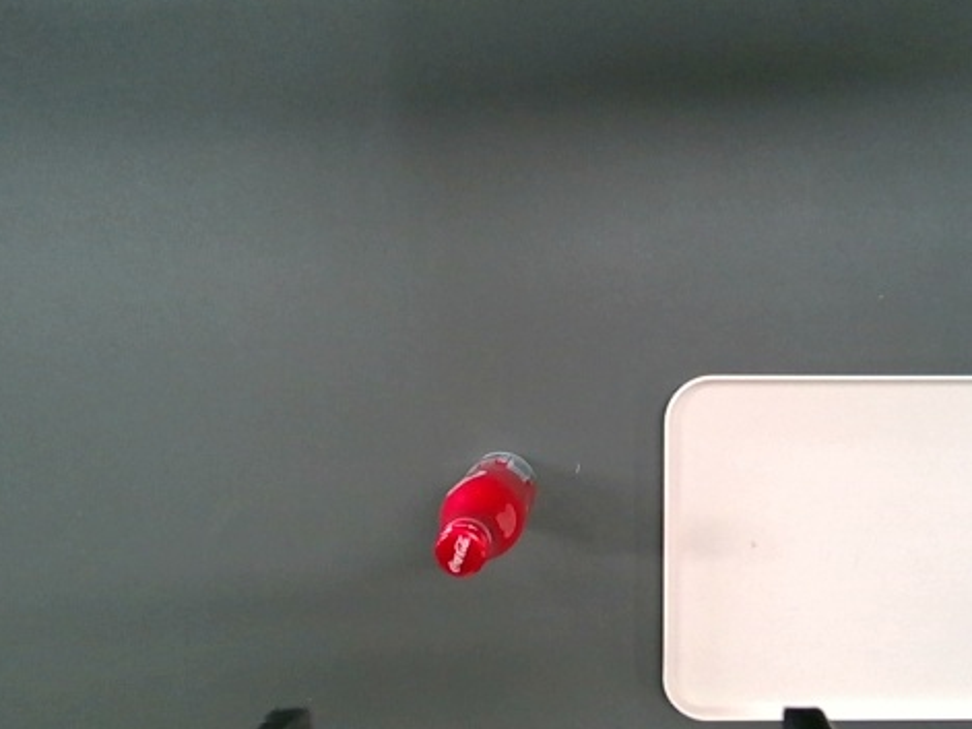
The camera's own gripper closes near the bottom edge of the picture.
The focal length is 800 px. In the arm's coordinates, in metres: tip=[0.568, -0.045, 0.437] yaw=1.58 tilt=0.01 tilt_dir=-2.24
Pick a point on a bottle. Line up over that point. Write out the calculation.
Bottle: at (486, 509)
Spot straight below the gripper: (582, 447)
Offset right in the picture ~ -0.054 m
Offset up in the picture ~ -0.019 m
Picture right, in the arm's axes = (cos(yaw), sin(yaw)) = (cos(1.58), sin(1.58)) = (-0.009, 1.000)
Picture up, in the arm's axes = (-sin(yaw), cos(yaw)) = (-1.000, -0.009)
Move = offset right * picture right + offset up * picture up = -0.054 * (-0.009, 1.000) + (-0.019) * (-1.000, -0.009) = (0.019, -0.054) m
Target = tip + move = (0.568, -0.045) + (0.019, -0.054) = (0.587, -0.099) m
Distance to move = sqrt(0.019**2 + (-0.054)**2) = 0.057 m
Lined up before the move (within 0.02 m)? 0.057 >= 0.02, so no
